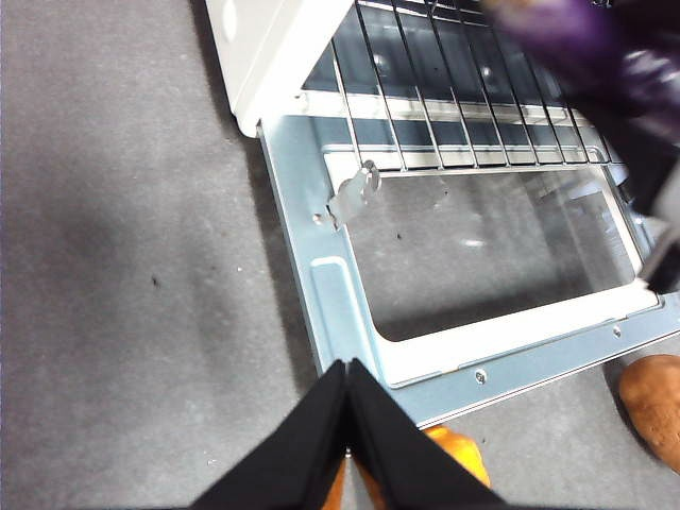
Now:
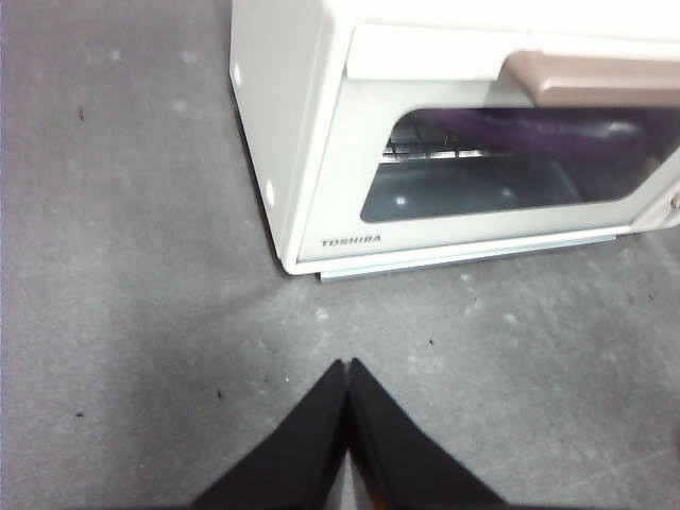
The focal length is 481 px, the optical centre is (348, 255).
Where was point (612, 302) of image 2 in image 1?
[568, 209]
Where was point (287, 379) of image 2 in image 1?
[239, 269]
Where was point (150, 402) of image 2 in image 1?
[61, 286]
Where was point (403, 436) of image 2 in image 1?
on the gripper
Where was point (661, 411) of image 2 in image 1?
hidden
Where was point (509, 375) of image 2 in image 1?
[471, 277]
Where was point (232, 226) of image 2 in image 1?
[165, 61]
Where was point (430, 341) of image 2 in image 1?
[398, 236]
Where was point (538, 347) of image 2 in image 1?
[499, 250]
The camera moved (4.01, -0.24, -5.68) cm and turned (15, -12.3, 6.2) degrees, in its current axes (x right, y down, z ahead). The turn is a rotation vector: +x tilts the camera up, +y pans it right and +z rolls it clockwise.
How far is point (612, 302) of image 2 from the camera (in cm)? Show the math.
Match in image 1: (568, 209)
Lens distortion: small
Without the rotation = (568, 209) rotated by (-15, 12.3, -6.2) degrees = (710, 305)
Shift in x = 710 − 612 = 98 px
Pixels from centre = 710 − 348 = 362 px
Depth = (focal length × move right − pixels from centre × move ahead) ÷ shift = (481 × 4.01 − 362 × (-5.68)) ÷ 98 = (1928.81 − (-2056.16)) ÷ 98 = 3984.97 ÷ 98 = 40.7 cm
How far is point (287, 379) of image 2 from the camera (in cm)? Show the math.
Match in image 1: (239, 269)
Lens distortion: small
Without the rotation = (239, 269) rotated by (-15, 12.3, -6.2) degrees = (351, 404)
Shift in x = 351 − 287 = 64 px
Pixels from centre = 351 − 348 = 3 px
Depth = (focal length × move right − pixels from centre × move ahead) ÷ shift = (481 × 4.01 − 3 × (-5.68)) ÷ 64 = (1928.81 − (-17.04)) ÷ 64 = 1945.85 ÷ 64 = 30.4 cm
